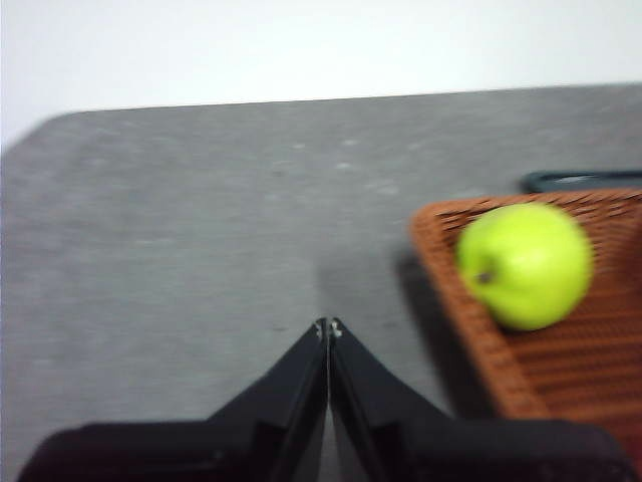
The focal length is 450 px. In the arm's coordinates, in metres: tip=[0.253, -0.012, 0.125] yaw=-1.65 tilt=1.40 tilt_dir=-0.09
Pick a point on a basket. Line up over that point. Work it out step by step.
Basket: pixel (542, 342)
Where the gripper would land: below the picture
Gap right in the picture ≈ 0.129 m
Gap up in the picture ≈ 0.106 m
Picture right, in the arm's axes = (cos(yaw), sin(yaw)) = (cos(-1.65), sin(-1.65)) = (-0.079, -0.997)
Picture up, in the arm's axes = (-sin(yaw), cos(yaw)) = (0.997, -0.079)
Move = gap right × picture right + gap up × picture up = 0.129 × (-0.079, -0.997) + 0.106 × (0.997, -0.079) = (0.095, -0.137) m
New position = tip + move = (0.253, -0.012) + (0.095, -0.137) = (0.348, -0.149) m
Length of the move = √(0.095² + (-0.137)²) = 0.167 m
Lined up before the move (within 0.02 m)? 0.167 ≥ 0.02, so no
